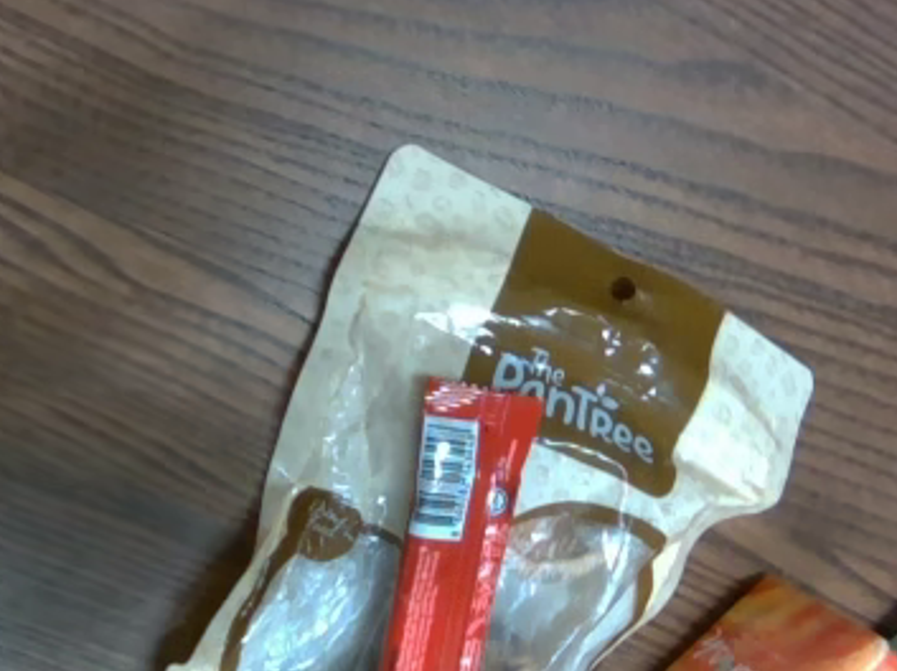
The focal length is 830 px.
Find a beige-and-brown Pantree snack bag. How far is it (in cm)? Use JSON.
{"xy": [484, 298], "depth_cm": 23.0}
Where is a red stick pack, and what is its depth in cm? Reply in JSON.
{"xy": [476, 420], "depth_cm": 22.1}
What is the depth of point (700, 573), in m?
0.278
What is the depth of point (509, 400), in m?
0.223
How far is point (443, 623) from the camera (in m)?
0.229
